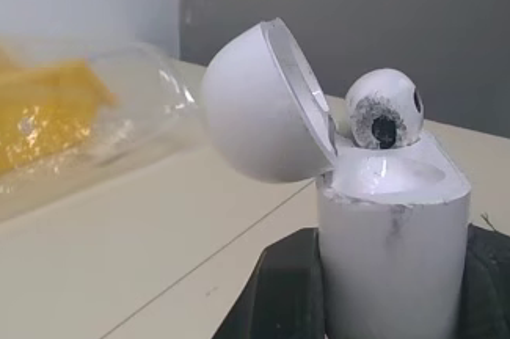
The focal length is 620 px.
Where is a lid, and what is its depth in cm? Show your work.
Pixel: (267, 115)
Endpoints: (230, 42), (299, 180)
Size in pixels = sqrt((299 - 230)**2 + (180 - 42)**2) = 154 px
True size ~ 1.9 cm
Distance from the camera = focal length * true size / size in pixels = 620 * 1.9 / 154 = 7.6 cm
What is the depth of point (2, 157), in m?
0.429
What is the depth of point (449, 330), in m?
0.082
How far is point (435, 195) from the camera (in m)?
0.074
